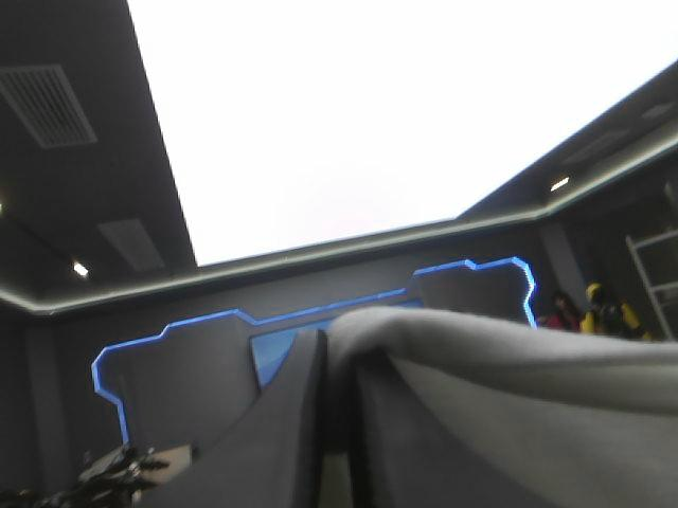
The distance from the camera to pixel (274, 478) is 6.4 centimetres.
